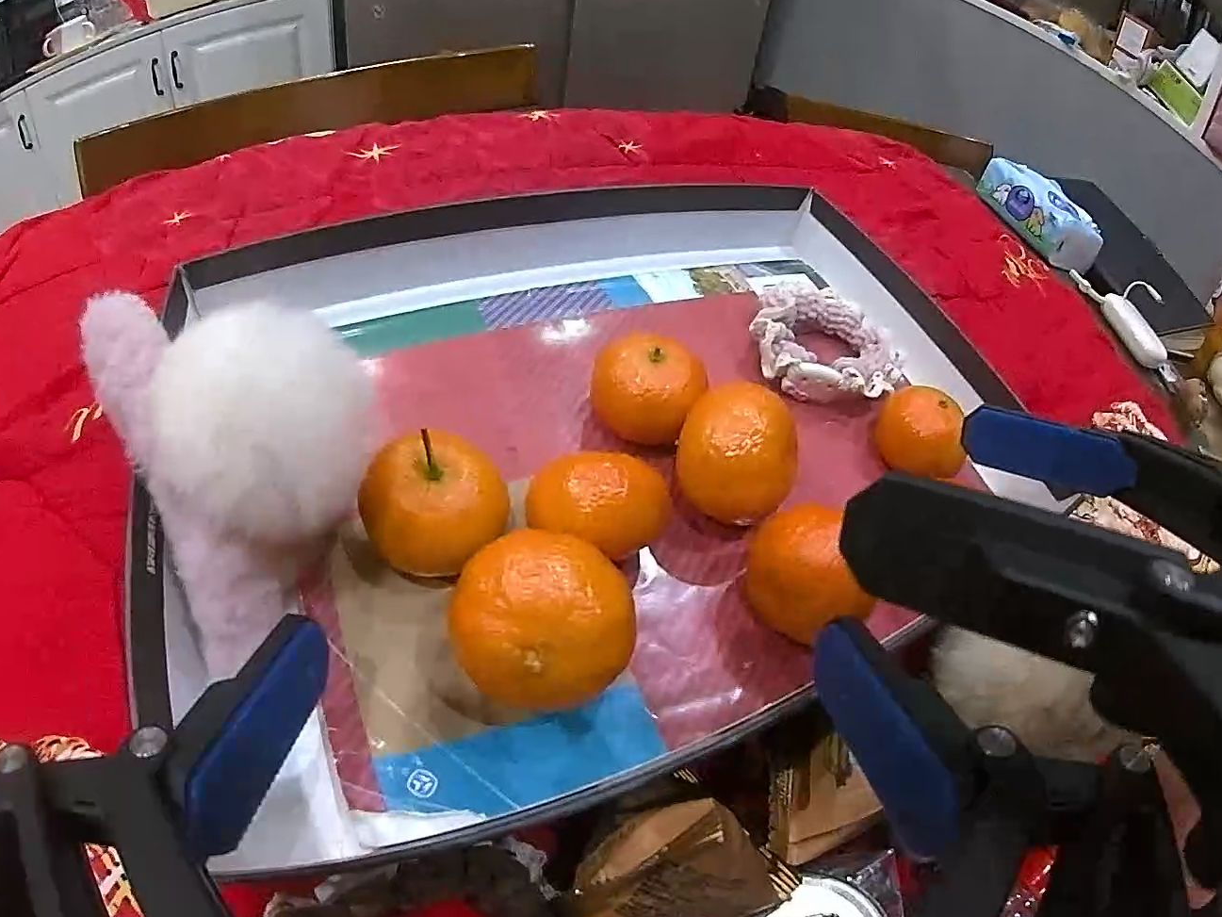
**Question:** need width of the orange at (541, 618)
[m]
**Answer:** Around 0.042 metres across.

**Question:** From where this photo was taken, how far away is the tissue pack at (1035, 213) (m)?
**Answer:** Looks like 0.410 metres.

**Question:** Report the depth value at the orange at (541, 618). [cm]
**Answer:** Approximately 11.8 centimetres.

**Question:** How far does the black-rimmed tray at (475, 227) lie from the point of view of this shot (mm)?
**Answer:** Estimated at 225 millimetres.

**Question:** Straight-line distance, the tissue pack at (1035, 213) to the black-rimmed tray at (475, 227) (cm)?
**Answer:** I get 56.9 centimetres.

